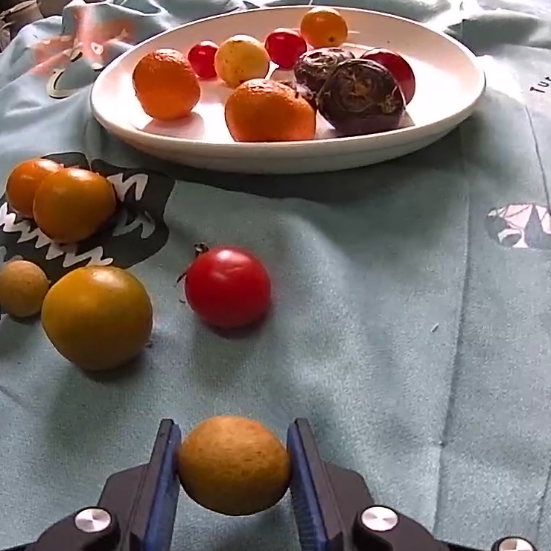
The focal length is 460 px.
Q1. Would `dist(the small round yellow-brown fruit located at [233, 464]) > dist(the dark wrinkled purple fruit located at [361, 98])` evaluate to true, with dist measured from the camera?
A1. No

Q2. Which direction, right or left from the camera's perspective, does the red tomato located at [228, 290] travel if someone pushes it directly away from the dark wrinkled purple fruit located at [361, 98]?
A2. Left

Q3. From the camera's view, would pushing the dark wrinkled purple fruit located at [361, 98] on its right side make it slide toward the red tomato located at [228, 290]?
A3. Yes

